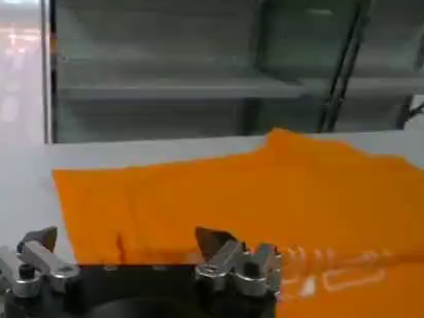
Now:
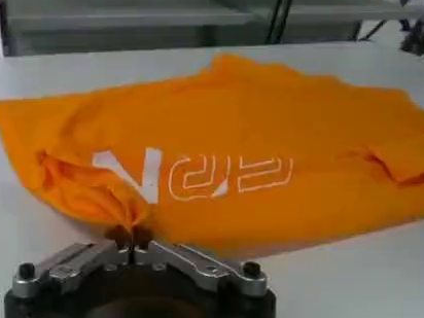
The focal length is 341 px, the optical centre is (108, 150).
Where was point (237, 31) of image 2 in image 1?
[286, 102]
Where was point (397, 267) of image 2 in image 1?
out of view
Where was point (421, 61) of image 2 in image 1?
out of view
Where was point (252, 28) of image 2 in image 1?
[305, 102]
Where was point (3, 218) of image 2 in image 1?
out of view
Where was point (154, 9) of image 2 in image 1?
[202, 80]
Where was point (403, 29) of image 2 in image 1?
out of view
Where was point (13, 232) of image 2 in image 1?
out of view
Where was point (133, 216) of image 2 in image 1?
out of view
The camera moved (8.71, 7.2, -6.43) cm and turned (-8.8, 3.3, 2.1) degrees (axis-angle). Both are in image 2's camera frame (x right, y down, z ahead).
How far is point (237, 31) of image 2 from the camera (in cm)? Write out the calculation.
In image 1: (286, 102)
Lens distortion: small
With the camera's turn undone = (286, 102) rotated by (8.8, -3.3, -2.1) degrees = (265, 43)
Parallax in x = 265 − 237 = 28 px
Pixels from centre = 265 − 108 = 157 px
Depth = (focal length × move right − pixels from centre × move ahead) / parallax = (341 × 8.71 − 157 × (-6.43)) / 28 = (2970.11 − (-1009.51)) / 28 = 3979.62 / 28 = 142.1 cm
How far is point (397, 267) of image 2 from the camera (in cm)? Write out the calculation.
In image 1: out of view, so can't triangulate
Depth ≈ 24.4 cm
